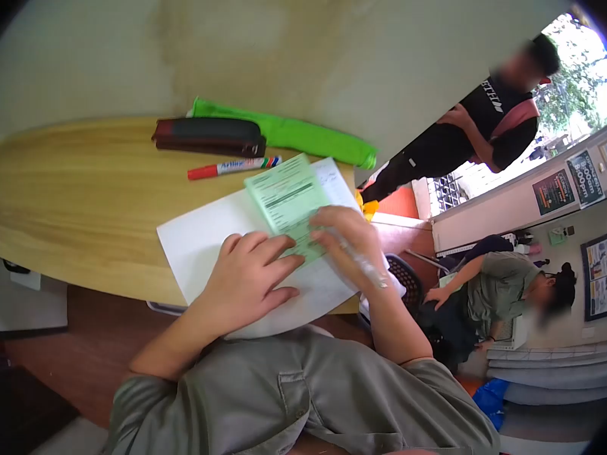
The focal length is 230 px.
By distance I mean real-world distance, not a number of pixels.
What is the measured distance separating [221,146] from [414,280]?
1.153 metres

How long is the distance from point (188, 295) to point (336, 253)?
0.198 meters

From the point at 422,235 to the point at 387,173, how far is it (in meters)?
0.788

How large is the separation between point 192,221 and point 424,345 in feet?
1.284

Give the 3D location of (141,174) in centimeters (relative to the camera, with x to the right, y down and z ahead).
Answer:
(-23.5, -8.0, 27.4)

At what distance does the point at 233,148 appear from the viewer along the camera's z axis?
0.328m

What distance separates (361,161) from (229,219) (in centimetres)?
24.8

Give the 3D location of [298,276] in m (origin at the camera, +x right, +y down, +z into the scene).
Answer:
(-0.006, 0.066, 0.308)

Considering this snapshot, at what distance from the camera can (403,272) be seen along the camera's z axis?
1.133 metres

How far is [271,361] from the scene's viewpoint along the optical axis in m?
0.223

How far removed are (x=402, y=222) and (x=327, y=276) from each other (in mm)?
1561

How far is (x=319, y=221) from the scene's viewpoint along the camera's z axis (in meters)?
0.293

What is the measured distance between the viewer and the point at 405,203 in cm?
187.7

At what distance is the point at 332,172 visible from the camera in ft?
1.243

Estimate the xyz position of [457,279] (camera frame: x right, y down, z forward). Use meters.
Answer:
(0.819, 0.266, 1.018)

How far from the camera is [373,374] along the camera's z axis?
8.13 inches

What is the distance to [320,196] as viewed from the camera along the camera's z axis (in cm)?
35.4

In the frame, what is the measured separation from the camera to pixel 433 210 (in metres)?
1.818
